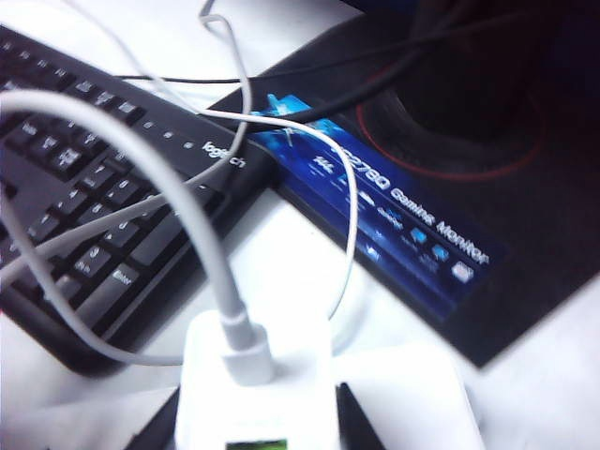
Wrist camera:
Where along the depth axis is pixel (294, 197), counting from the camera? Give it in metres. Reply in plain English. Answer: The camera is separated from pixel (294, 197) by 0.241 metres.
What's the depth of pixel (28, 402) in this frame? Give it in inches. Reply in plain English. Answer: Relative to the camera, pixel (28, 402) sits at a depth of 7.3 inches.
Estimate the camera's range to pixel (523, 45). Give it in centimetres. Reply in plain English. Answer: From the lens, pixel (523, 45) is about 20.7 centimetres away.
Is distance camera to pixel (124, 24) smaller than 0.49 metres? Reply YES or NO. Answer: YES
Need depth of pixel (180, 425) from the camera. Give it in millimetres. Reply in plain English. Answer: Looking through the camera, pixel (180, 425) is about 80 millimetres away.
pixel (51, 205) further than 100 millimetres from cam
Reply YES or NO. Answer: YES
